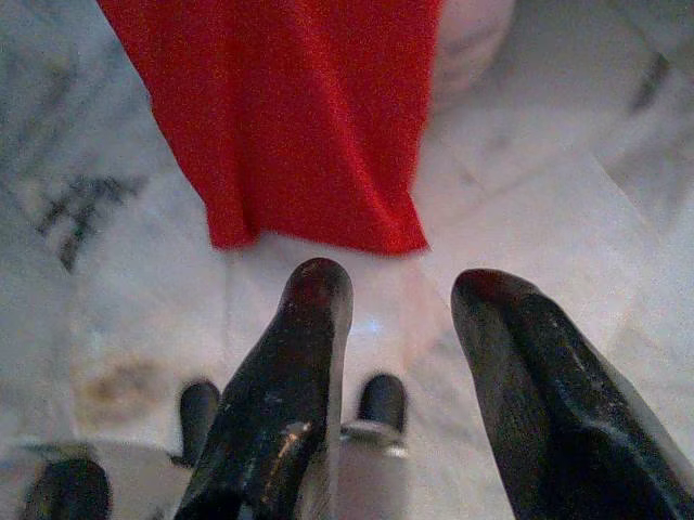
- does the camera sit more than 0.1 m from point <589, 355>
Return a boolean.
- false
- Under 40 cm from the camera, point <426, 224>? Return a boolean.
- false
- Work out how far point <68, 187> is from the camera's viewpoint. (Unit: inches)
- 29.7 in
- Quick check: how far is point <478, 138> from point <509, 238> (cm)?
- 15.7 cm
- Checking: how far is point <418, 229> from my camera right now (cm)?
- 61.4 cm
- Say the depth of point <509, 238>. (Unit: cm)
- 62.8 cm
